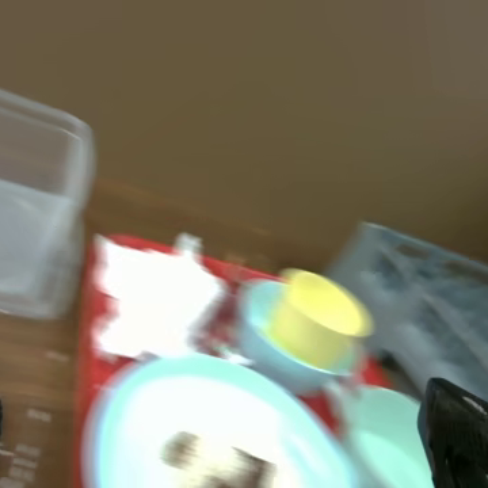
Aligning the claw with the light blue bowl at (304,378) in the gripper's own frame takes 7.8 cm to the right and 18.5 cm down.
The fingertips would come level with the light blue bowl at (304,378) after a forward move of 20.5 cm.
